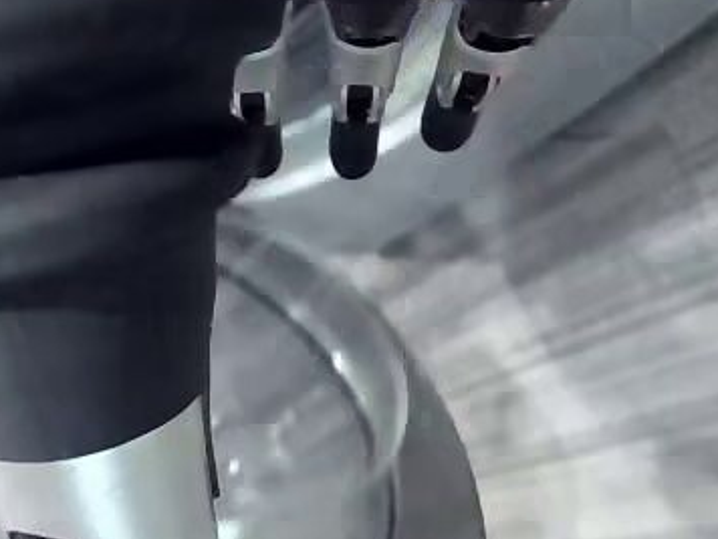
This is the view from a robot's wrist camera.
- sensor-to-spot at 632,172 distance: 62.8 cm
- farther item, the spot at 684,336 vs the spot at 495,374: the spot at 495,374
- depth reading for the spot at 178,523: 5.8 cm
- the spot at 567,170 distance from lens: 66.5 cm
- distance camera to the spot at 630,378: 62.2 cm
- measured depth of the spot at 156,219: 5.1 cm
